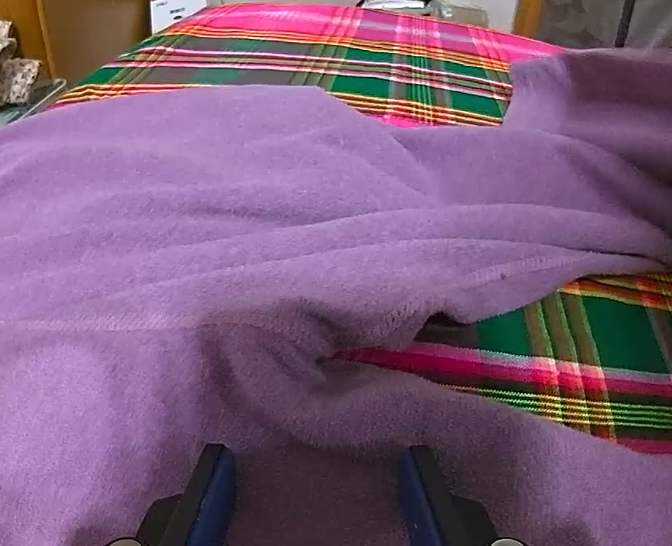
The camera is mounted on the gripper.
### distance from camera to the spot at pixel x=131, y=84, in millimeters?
~315 mm.

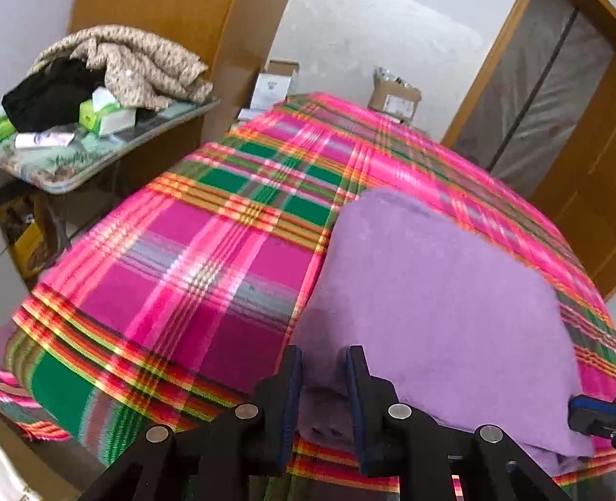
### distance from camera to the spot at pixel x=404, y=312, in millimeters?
~143 mm.

